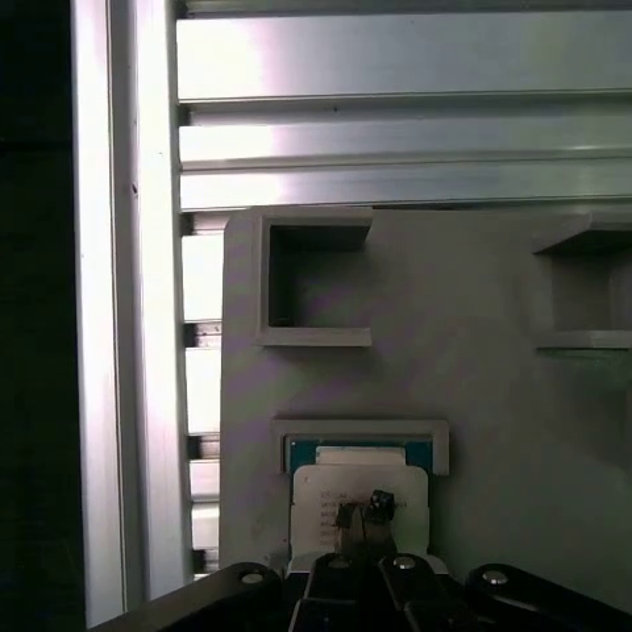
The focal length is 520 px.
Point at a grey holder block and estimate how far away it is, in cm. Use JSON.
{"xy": [291, 236], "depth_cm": 15.7}
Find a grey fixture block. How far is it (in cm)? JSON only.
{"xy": [624, 277], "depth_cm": 17.2}
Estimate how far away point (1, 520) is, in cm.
99.7
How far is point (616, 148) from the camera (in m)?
0.192
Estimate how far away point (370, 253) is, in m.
0.183
